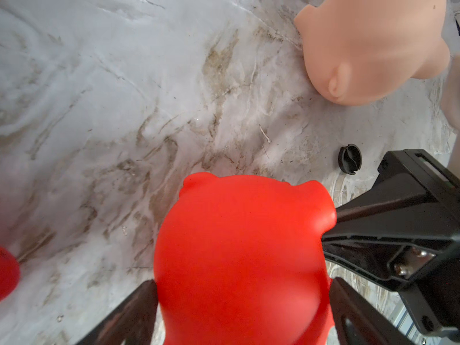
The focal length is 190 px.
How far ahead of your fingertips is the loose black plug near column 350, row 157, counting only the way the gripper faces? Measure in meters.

0.161 m

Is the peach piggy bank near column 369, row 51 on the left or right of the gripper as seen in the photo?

right

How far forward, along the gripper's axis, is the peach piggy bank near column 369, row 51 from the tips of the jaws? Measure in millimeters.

110 mm

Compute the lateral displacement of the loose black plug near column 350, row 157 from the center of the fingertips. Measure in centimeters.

right: 12.9 cm

